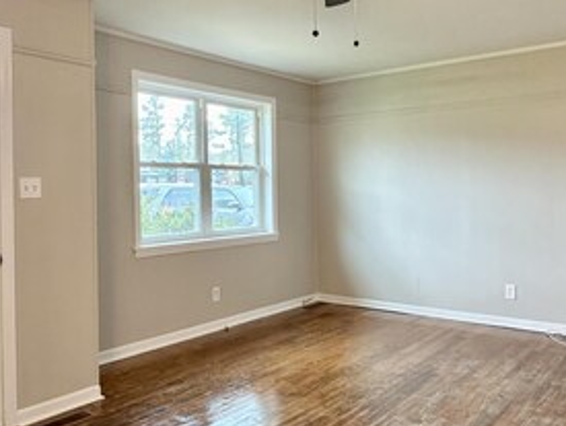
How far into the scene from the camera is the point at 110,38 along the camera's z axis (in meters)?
4.33

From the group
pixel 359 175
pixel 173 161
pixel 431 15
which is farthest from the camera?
pixel 359 175

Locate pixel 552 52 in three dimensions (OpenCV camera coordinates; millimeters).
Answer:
(2299, -1370, 4819)

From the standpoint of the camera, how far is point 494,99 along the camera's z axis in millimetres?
5135

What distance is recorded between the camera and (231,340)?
496cm

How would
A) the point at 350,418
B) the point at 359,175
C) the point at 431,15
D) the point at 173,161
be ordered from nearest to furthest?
1. the point at 350,418
2. the point at 431,15
3. the point at 173,161
4. the point at 359,175

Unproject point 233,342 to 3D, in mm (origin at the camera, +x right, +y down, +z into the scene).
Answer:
(-413, 1090, 4889)

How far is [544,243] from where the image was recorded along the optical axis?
4.95 m

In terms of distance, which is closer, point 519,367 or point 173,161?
point 519,367

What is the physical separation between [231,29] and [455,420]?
3086mm

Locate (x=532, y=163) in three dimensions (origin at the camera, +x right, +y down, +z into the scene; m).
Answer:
(2.17, -0.44, 4.97)

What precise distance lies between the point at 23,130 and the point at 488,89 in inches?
154

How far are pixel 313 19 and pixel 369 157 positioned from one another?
2213 millimetres

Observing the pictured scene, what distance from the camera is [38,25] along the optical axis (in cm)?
324

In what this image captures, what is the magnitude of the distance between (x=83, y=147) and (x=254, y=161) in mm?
2474

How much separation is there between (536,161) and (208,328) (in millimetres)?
3233

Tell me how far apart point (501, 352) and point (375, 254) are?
6.13ft

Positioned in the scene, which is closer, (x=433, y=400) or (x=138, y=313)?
(x=433, y=400)

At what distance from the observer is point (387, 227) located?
5.89m

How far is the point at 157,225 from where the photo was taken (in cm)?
483

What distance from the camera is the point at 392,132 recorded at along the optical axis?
228 inches

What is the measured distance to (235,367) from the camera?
421 cm

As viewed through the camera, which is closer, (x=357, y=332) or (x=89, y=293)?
(x=89, y=293)
